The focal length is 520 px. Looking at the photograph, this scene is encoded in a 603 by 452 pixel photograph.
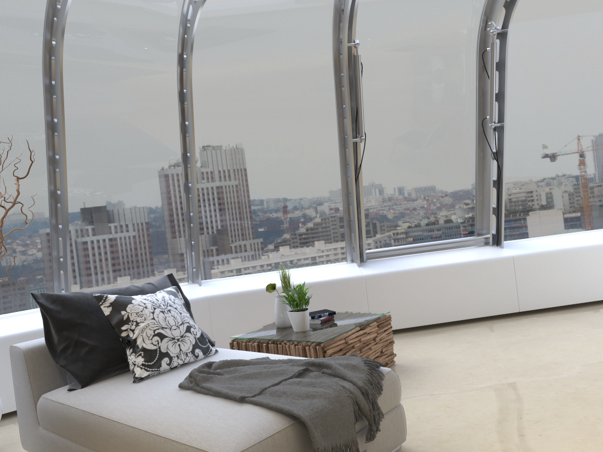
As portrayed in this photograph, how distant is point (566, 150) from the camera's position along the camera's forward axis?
18.5 ft

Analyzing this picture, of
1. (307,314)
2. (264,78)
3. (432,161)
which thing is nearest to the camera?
(307,314)

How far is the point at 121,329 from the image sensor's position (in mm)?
3029

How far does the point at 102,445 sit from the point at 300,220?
131 inches

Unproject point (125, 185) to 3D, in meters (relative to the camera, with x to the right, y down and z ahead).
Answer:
(-1.63, -0.38, 4.84)

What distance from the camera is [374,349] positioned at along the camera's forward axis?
3913 mm

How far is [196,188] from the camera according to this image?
16.3 feet

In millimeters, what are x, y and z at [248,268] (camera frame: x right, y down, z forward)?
(-567, 448, 5551)

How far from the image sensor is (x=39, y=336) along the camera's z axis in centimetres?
413

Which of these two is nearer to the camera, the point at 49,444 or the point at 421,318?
the point at 49,444

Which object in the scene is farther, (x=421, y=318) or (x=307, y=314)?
(x=421, y=318)

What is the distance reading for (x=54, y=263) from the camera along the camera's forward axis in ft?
15.0

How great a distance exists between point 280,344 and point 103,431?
1.46 m

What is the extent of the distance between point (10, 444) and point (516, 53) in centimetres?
549

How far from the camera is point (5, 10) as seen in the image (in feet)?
12.6

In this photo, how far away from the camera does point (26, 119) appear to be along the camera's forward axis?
422 centimetres

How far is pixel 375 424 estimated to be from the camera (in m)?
2.41

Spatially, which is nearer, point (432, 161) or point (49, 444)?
point (49, 444)

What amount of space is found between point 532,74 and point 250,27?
2904mm

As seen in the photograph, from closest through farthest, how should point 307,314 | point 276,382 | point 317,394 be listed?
point 317,394 → point 276,382 → point 307,314

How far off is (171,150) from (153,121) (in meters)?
0.32

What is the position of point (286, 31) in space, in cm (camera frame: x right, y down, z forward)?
(-14, -181, 484)

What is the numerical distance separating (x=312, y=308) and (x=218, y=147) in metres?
1.84
